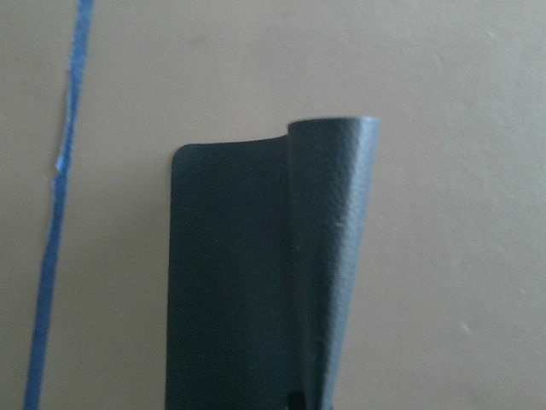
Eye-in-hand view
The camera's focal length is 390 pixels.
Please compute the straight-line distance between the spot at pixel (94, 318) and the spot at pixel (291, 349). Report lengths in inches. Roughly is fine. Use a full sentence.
The direct distance between the spot at pixel (94, 318) and the spot at pixel (291, 349) works out to 5 inches.
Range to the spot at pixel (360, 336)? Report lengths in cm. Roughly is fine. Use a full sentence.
The range from the camera to the spot at pixel (360, 336) is 20 centimeters.
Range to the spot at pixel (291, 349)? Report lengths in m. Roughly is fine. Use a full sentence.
In this image, the depth of the spot at pixel (291, 349) is roughly 0.19 meters.
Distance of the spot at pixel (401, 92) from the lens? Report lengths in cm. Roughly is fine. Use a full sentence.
The camera is separated from the spot at pixel (401, 92) by 19 centimeters.
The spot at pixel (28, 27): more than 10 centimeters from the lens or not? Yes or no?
yes
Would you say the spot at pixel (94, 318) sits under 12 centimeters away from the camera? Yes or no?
no
